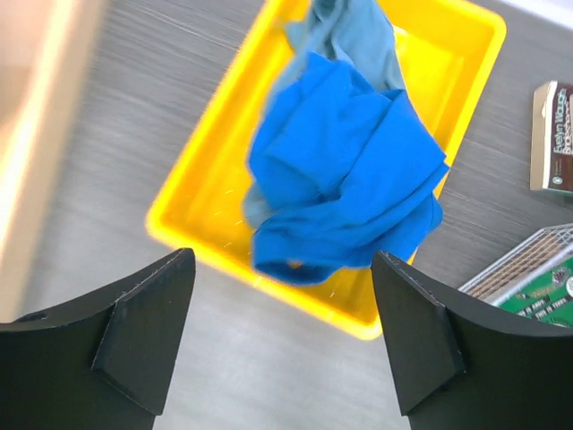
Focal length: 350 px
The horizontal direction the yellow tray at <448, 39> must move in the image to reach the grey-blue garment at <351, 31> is left.
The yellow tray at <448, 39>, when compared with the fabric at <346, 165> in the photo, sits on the right.
